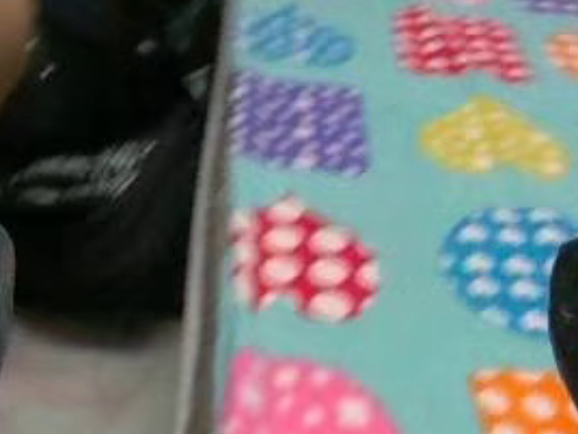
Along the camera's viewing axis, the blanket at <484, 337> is 0.556 metres out.
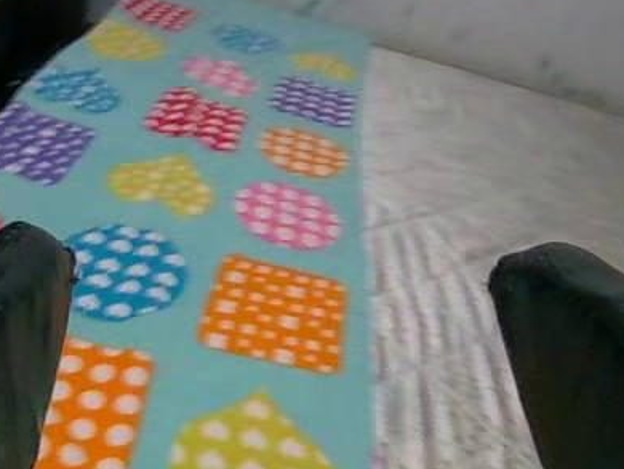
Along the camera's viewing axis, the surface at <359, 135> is 0.983 metres out.
